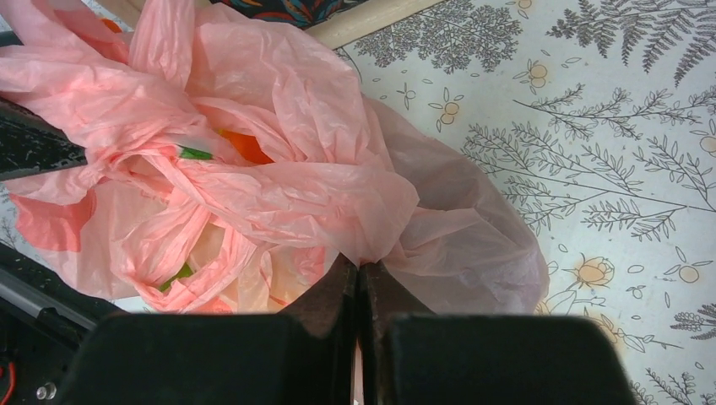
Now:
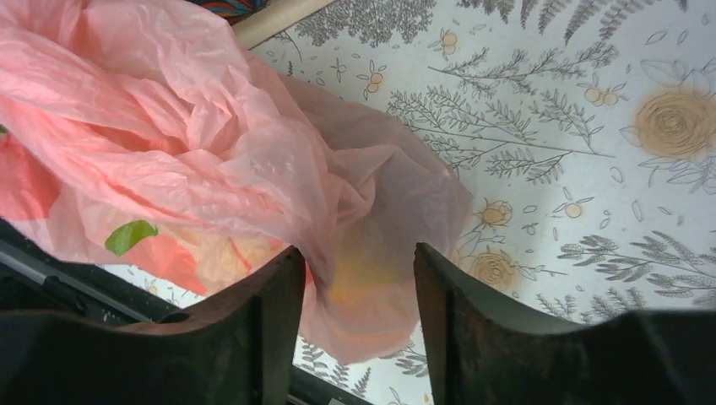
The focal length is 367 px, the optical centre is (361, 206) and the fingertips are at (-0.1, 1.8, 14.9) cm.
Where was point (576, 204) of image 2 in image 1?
[692, 267]
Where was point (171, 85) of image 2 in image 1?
[279, 117]
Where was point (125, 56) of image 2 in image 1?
[229, 76]
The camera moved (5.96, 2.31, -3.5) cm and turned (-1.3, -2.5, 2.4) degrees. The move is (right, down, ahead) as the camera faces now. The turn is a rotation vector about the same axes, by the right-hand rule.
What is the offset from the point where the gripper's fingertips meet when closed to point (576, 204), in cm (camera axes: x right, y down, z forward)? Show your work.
Match in image 1: (692, 267)
Lens distortion: small
With the camera's turn undone = (692, 267) rotated by (1.3, 2.5, -2.4) degrees = (723, 246)
Parallax in x = 723 - 576 = 147 px
Pixels from centre = 723 - 361 = 362 px
Depth = (focal length * move right - pixels from centre * move ahead) / parallax = (367 * 5.96 - 362 * (-3.5)) / 147 = (2187.32 - (-1267)) / 147 = 3454.32 / 147 = 23.5 cm
Right of the camera = (x - centre x) * depth / focal length = (576 - 361) * 23.5 / 367 = 13.8 cm
Down from the camera = (y - centre y) * depth / focal length = (204 - 206) * 23.5 / 367 = -0.1 cm
From the fingertips = (right, down, depth) - fingertips = (13.8, -0.1, 23.5) - (-0.1, 1.8, 14.9) = (13.9, -1.9, 8.6) cm
Between the fingers? no
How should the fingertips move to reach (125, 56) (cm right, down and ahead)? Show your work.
Match in image 1: (229, 76)
Lens distortion: small
With the camera's turn undone = (229, 76) rotated by (1.3, 2.5, -2.4) degrees = (240, 74)
Parallax in x = 240 - 125 = 115 px
Pixels from centre = 240 - 361 = -121 px
Depth = (focal length * move right - pixels from centre * move ahead) / parallax = (367 * 5.96 - (-121) * (-3.5)) / 115 = (2187.32 - 423.5) / 115 = 1763.82 / 115 = 15.3 cm
Right of the camera: about -10.0 cm
Down from the camera: about -6.4 cm
From the fingertips = (right, down, depth) - fingertips = (-10.0, -6.4, 15.3) - (-0.1, 1.8, 14.9) = (-9.9, -8.2, 0.4) cm
Between the fingers? no
